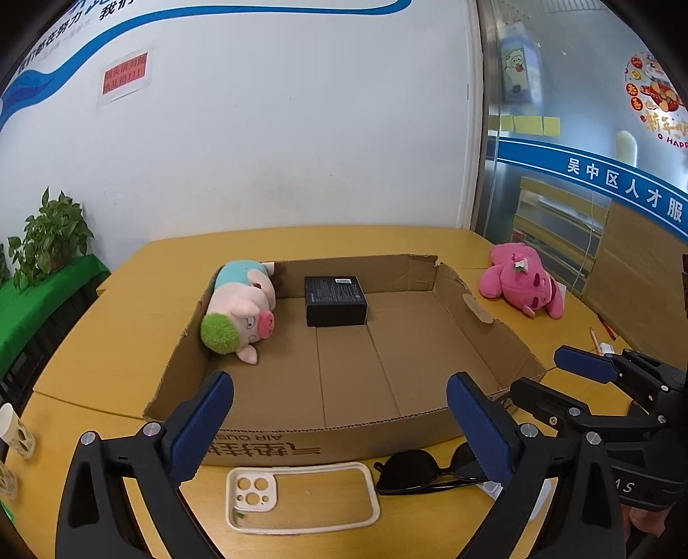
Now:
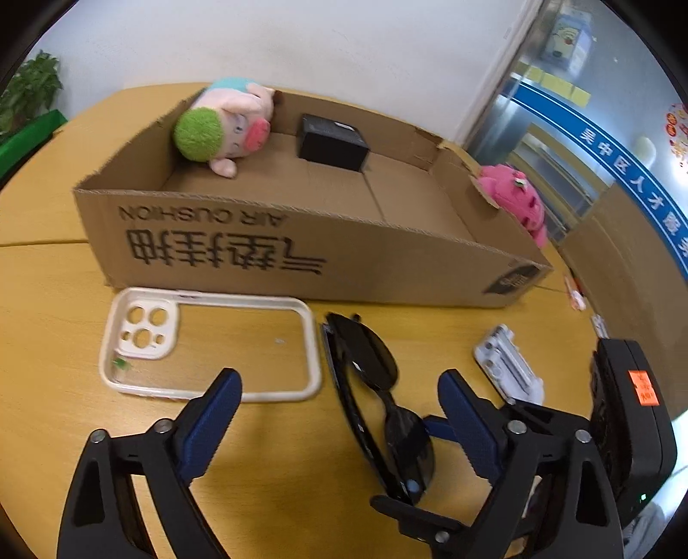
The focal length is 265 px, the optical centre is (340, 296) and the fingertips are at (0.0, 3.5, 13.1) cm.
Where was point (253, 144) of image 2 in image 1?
[265, 332]
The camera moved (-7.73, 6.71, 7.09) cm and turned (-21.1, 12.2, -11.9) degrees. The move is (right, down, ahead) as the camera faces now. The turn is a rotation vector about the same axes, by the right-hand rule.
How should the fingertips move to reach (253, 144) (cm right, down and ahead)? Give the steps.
Match in image 1: (265, 332)
Lens distortion: too large to triangulate
Depth by eye ~ 25.8 cm
Right of the camera ~ -10.2 cm
Down from the camera ~ -17.6 cm
From the fingertips = (right, down, depth) - fingertips = (-10.2, -17.6, 25.8) - (0.0, 3.5, 13.1) = (-10.2, -21.1, 12.7) cm
Is that point where the fingertips would close? no
